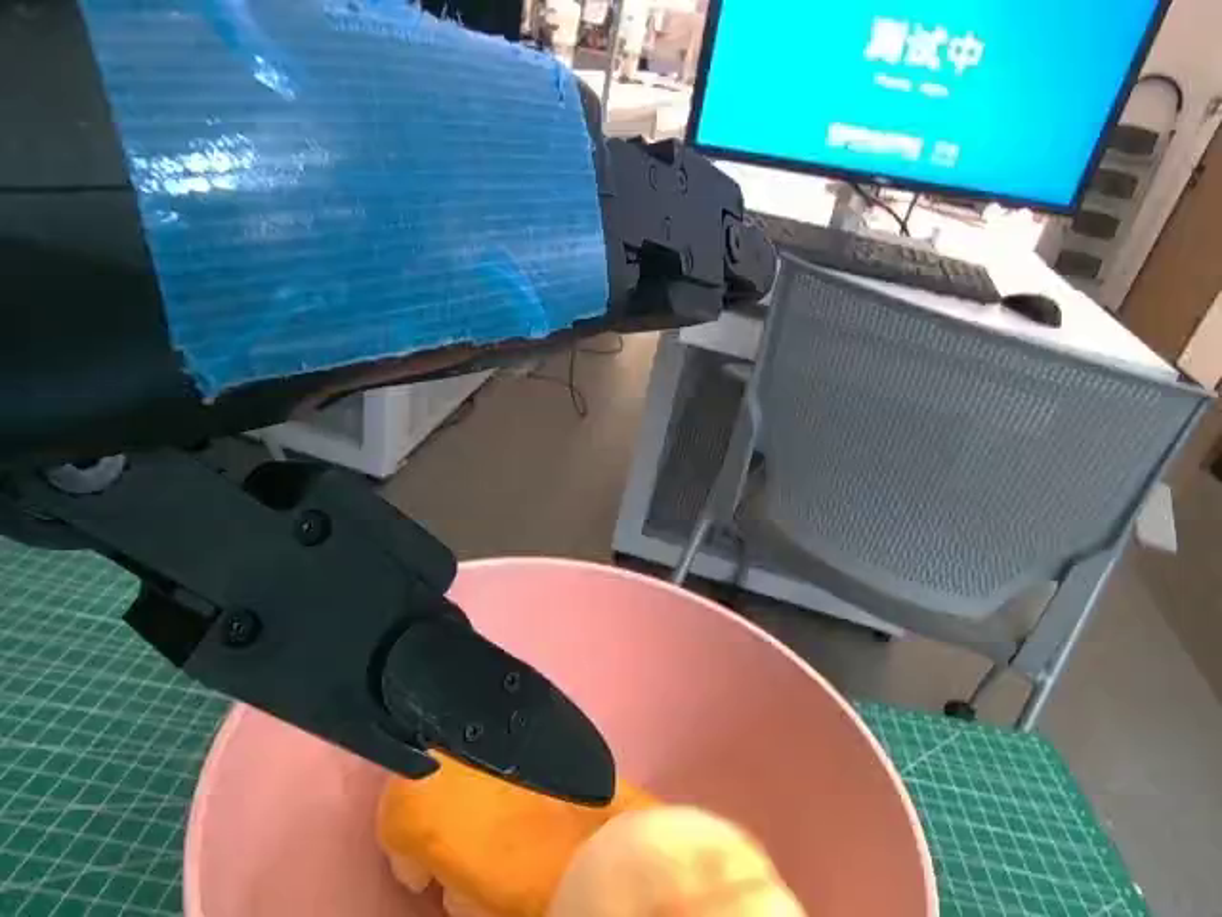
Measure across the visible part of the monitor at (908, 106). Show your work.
Physical span ≈ 55.1 cm
Opposite edges: (694, 106), (1121, 106)
Span in pixels = 1121 − 694 = 427 px
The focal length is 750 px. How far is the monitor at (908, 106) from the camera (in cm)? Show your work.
Depth = focal length × physical span / span in pixels = 750 × 55.1 / 427 = 96.8 cm
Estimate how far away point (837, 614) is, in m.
1.526
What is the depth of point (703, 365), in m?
1.253
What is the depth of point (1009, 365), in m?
0.754
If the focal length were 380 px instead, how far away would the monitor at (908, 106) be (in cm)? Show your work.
Depth = focal length × physical span / span in pixels = 380 × 55.1 / 427 = 49.0 cm
